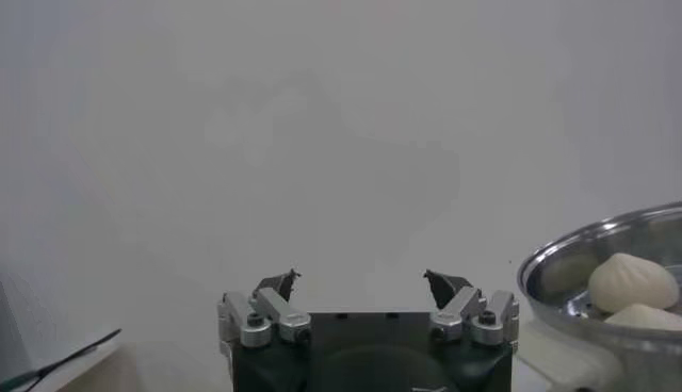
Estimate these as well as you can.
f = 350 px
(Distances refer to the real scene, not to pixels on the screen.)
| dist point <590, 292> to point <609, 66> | 48.2 centimetres |
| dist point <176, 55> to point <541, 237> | 76.7 centimetres |
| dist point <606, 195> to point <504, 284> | 26.1 centimetres |
